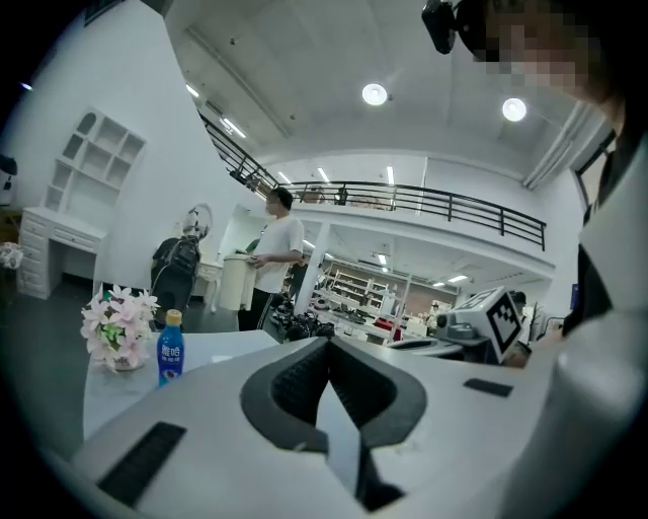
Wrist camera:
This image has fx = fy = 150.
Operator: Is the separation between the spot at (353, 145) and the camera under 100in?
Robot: No
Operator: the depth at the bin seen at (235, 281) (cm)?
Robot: 104.2
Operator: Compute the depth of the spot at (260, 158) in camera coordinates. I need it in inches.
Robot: 239.3
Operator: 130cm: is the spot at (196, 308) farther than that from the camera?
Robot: Yes
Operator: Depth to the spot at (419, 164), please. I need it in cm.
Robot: 425.6
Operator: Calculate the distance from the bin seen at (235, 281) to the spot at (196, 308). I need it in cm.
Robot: 176.2
